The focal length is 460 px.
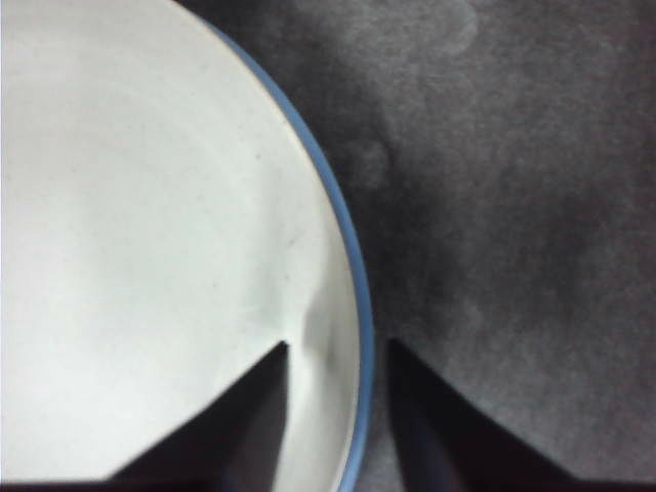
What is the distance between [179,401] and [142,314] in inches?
1.21

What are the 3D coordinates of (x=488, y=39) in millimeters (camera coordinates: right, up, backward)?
(41, 56, -126)

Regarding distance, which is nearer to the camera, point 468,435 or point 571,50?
point 468,435

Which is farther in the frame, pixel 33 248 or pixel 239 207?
pixel 33 248

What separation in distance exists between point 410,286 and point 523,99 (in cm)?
5.9

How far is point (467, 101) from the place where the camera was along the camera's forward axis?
12.8 cm

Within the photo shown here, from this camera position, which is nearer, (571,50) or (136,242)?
(571,50)

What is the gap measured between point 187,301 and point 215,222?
27mm

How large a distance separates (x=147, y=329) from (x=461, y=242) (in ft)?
0.338

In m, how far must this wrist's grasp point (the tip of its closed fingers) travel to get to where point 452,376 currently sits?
0.034

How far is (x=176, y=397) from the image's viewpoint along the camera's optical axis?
151mm

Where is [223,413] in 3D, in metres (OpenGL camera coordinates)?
(-0.021, -0.031, -0.085)

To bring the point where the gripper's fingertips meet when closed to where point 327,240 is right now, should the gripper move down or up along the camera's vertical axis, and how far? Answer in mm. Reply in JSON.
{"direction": "up", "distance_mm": 31}

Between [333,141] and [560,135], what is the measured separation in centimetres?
6.2

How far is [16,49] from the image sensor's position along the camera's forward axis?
15.2cm

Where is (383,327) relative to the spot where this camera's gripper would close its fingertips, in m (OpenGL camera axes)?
(0.013, 0.005, -0.013)

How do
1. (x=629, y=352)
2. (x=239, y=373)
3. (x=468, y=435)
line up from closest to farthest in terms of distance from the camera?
(x=468, y=435) → (x=629, y=352) → (x=239, y=373)

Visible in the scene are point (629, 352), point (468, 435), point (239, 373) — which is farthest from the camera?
point (239, 373)

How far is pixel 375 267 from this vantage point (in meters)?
0.136

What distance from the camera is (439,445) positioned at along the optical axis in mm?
77

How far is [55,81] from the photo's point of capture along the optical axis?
15.2cm

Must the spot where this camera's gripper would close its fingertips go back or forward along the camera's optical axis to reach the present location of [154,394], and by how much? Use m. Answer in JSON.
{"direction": "forward", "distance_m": 0.030}

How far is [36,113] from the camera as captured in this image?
0.513 feet

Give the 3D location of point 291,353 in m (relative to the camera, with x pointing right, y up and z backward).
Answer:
(-0.013, -0.032, -0.137)

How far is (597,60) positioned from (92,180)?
15.4cm

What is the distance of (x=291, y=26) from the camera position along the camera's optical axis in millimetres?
138

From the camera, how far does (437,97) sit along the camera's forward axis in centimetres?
13.0
